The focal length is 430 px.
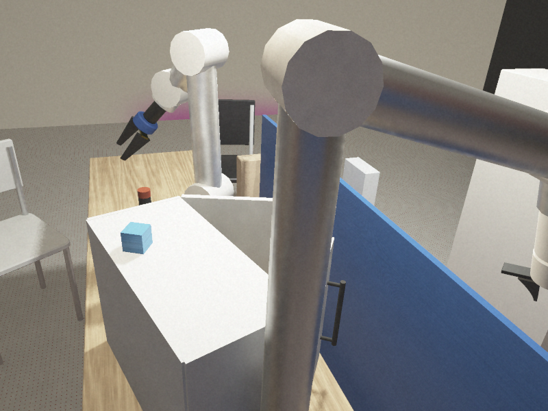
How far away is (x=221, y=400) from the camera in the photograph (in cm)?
62.1

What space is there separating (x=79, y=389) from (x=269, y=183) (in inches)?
49.02

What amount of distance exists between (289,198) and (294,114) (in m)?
0.09

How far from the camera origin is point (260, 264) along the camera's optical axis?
1.04 m

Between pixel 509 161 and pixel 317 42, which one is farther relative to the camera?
pixel 509 161

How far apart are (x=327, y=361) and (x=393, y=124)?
153.9 centimetres

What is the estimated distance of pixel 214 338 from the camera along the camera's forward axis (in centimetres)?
58.9

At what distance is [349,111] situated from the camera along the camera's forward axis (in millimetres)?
368

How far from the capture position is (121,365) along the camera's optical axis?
91.7 cm

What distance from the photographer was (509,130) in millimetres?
425

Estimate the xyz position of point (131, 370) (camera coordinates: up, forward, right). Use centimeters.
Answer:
(-31.8, 83.7, -27.4)

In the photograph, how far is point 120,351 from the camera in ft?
2.92

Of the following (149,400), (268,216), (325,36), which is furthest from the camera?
(268,216)

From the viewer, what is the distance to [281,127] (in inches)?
15.86

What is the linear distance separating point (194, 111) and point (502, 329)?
88.3cm

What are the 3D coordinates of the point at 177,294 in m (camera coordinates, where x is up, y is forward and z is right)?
(-0.137, 0.665, -0.148)

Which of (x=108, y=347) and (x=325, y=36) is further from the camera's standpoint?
(x=108, y=347)

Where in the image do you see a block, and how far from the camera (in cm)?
[136, 238], 74.3 cm
